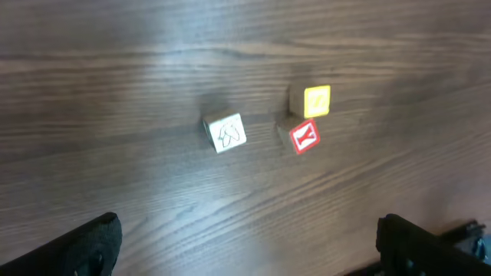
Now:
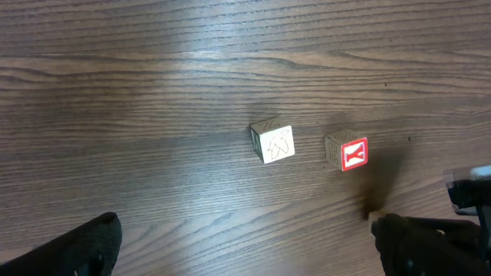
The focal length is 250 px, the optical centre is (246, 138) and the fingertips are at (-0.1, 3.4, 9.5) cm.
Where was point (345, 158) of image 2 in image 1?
[297, 141]
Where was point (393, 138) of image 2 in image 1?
[345, 120]
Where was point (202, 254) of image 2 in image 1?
[168, 250]
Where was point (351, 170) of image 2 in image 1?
[306, 153]
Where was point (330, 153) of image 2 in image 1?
[285, 139]
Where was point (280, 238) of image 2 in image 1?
[246, 227]
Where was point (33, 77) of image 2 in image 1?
out of view
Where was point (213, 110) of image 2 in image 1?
[162, 104]
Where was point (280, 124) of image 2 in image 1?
[230, 113]
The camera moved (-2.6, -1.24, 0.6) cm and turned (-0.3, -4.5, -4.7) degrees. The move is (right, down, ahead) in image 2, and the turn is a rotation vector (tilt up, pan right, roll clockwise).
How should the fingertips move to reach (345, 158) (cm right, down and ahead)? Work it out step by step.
Same point in image 1: (297, 141)
Lens distortion: small
With the camera's turn undone = (297, 141) rotated by (0.3, 4.5, 4.7) degrees = (317, 145)
Parallax in x = 317 - 345 = -28 px
Pixels from centre = 317 - 246 = 71 px
Depth = (focal length * move right - pixels from centre * move ahead) / parallax = (250 * (-2.6) - 71 * 0.6) / (-28) = (-650 - 42.6) / (-28) = -692.6 / (-28) = 24.7 cm
Right of the camera = (x - centre x) * depth / focal length = (345 - 246) * 24.7 / 250 = 9.8 cm
Down from the camera = (y - centre y) * depth / focal length = (158 - 138) * 24.7 / 250 = 2.0 cm
From the fingertips = (right, down, depth) - fingertips = (9.8, 2.0, 24.7) - (-0.1, 3.4, 9.5) = (9.9, -1.4, 15.2) cm
Is that point where the fingertips would close? no
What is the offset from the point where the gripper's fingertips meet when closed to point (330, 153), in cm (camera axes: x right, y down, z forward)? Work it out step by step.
Same point in image 1: (285, 139)
Lens distortion: small
With the camera's turn undone = (285, 139) rotated by (0.3, 4.5, 4.7) degrees = (305, 142)
Parallax in x = 305 - 330 = -25 px
Pixels from centre = 305 - 246 = 59 px
Depth = (focal length * move right - pixels from centre * move ahead) / parallax = (250 * (-2.6) - 59 * 0.6) / (-25) = (-650 - 35.4) / (-25) = -685.4 / (-25) = 27.4 cm
Right of the camera = (x - centre x) * depth / focal length = (330 - 246) * 27.4 / 250 = 9.2 cm
Down from the camera = (y - centre y) * depth / focal length = (153 - 138) * 27.4 / 250 = 1.6 cm
From the fingertips = (right, down, depth) - fingertips = (9.2, 1.6, 27.4) - (-0.1, 3.4, 9.5) = (9.3, -1.8, 17.9) cm
Is that point where the fingertips would close? no
